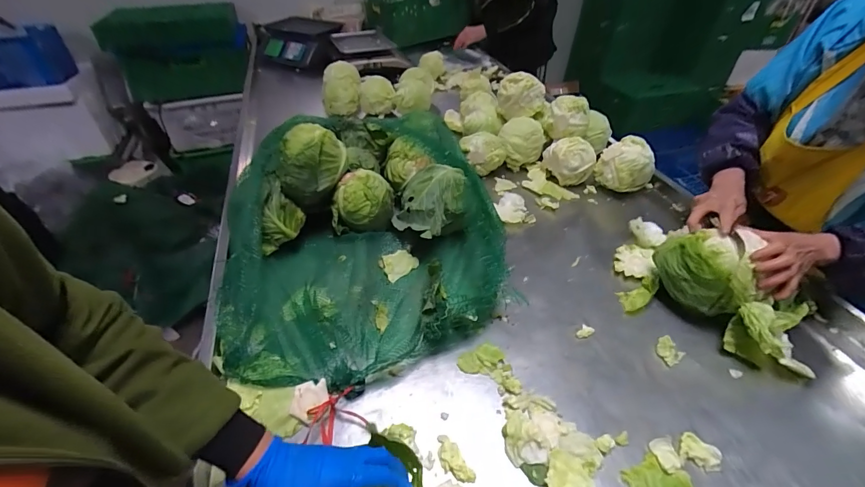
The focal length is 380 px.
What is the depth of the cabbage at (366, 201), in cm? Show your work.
Edge pixels: (361, 168), (361, 232)
Actual span ~ 14.4 cm
Span in pixels = 232 - 168 = 64 px
Depth = focal length * actual span / span in pixels = 380 * 14.4 / 64 = 85.5 cm
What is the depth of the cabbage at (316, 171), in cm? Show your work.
Edge pixels: (311, 122), (311, 208)
Actual span ~ 18.2 cm
Span in pixels = 208 - 122 = 86 px
Depth = focal length * actual span / span in pixels = 380 * 18.2 / 86 = 80.4 cm
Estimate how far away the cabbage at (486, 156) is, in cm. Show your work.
Edge pixels: (466, 135), (487, 175)
Actual span ~ 12.4 cm
Span in pixels = sqrt((487 - 466)**2 + (175 - 135)**2) = 45 px
Depth = focal length * actual span / span in pixels = 380 * 12.4 / 45 = 104.7 cm
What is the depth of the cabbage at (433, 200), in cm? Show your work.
Edge pixels: (430, 164), (430, 238)
Actual span ~ 15.9 cm
Span in pixels = 238 - 164 = 74 px
Depth = focal length * actual span / span in pixels = 380 * 15.9 / 74 = 81.6 cm
